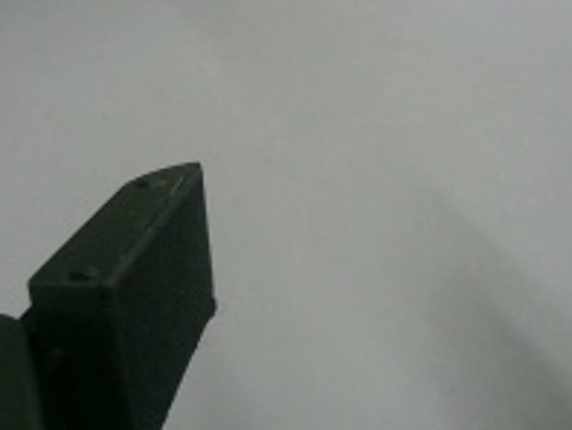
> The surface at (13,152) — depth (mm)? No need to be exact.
261 mm
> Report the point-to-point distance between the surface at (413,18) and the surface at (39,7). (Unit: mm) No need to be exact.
194 mm
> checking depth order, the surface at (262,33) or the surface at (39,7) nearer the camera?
the surface at (262,33)
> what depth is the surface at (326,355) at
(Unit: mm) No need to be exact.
161 mm
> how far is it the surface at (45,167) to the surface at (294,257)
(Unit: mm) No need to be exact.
116 mm
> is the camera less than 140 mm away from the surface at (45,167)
no
